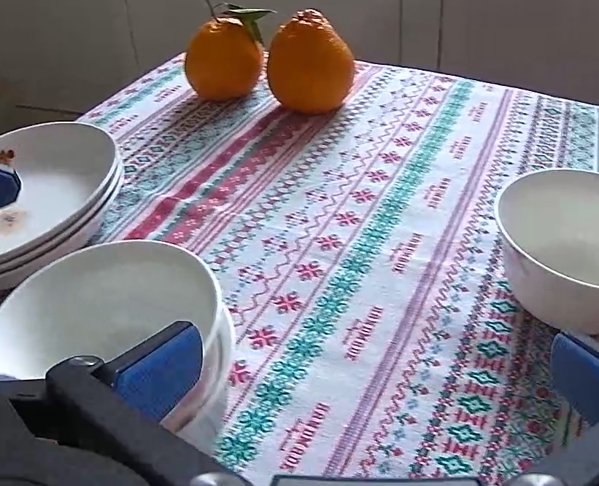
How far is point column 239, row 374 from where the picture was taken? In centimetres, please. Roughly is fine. 28
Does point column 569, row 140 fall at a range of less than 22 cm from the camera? No.
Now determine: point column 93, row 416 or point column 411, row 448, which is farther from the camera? point column 411, row 448
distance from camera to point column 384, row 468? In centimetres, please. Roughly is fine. 23
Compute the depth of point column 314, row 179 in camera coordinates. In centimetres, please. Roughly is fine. 41
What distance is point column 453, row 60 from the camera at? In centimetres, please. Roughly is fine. 107
